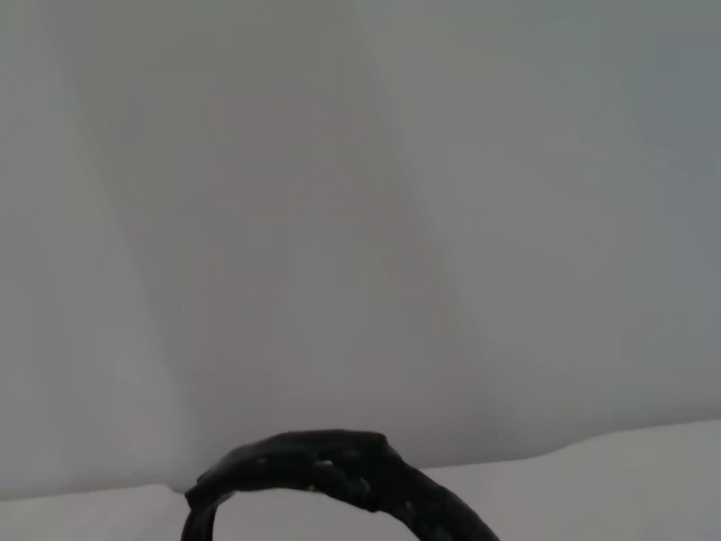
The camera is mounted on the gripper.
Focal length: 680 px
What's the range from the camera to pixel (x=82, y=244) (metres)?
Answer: 0.573
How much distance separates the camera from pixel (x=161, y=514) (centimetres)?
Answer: 56.3
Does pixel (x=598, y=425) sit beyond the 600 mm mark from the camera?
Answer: No
